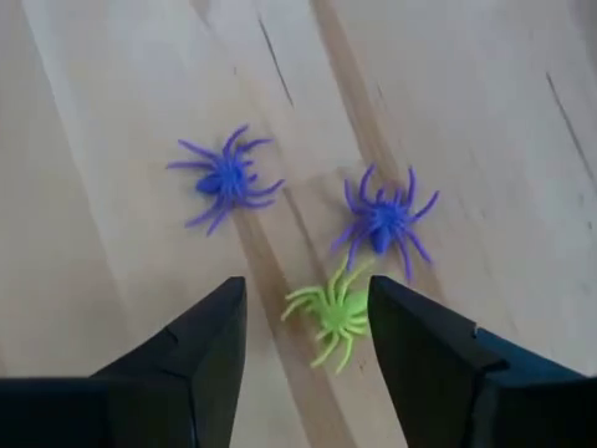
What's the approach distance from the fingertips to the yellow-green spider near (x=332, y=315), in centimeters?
1.0 centimeters.
